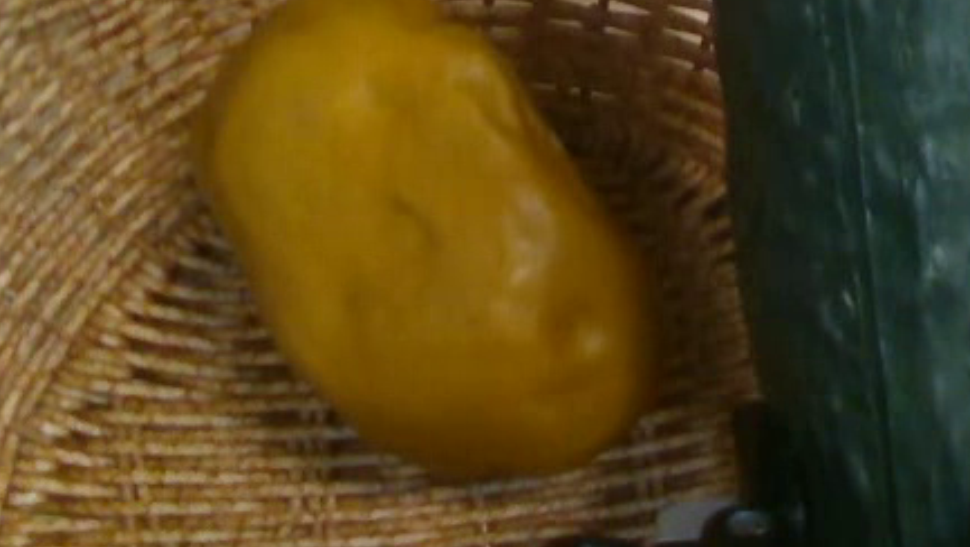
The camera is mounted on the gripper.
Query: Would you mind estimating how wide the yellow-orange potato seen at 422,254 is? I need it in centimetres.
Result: Something like 5.5 cm.
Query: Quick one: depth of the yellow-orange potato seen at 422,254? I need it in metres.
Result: Maybe 0.205 m.
